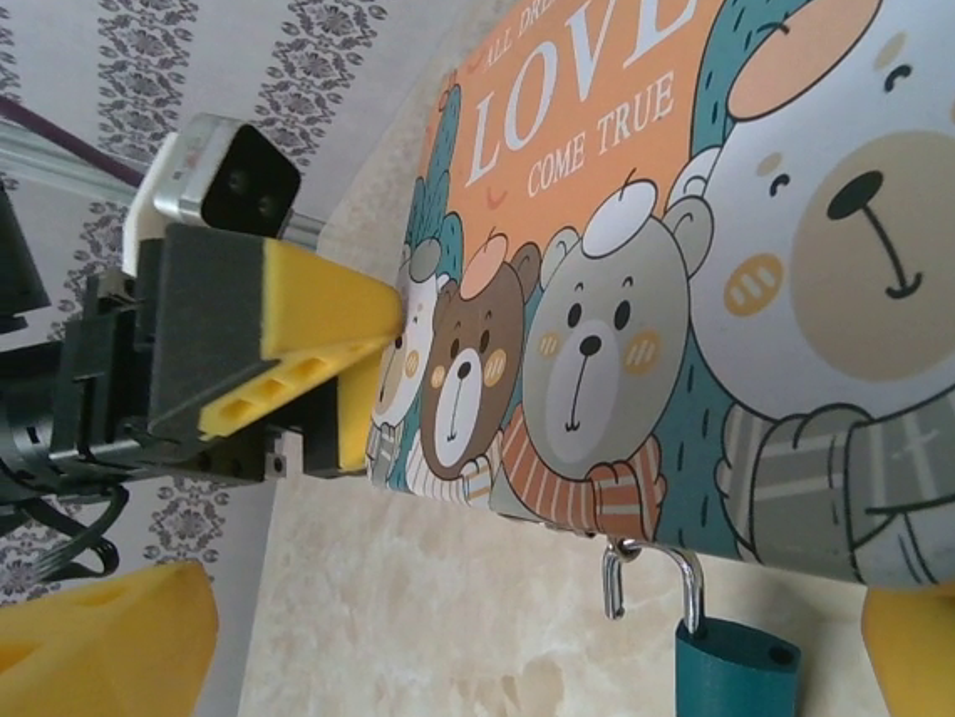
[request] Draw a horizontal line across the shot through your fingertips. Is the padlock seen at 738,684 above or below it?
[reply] below
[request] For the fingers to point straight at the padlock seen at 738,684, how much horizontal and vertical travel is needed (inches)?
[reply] right: 1.5 and down: 1.7
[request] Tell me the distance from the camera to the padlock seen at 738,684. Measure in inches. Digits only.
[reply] 5.1
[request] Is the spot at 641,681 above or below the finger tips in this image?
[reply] below
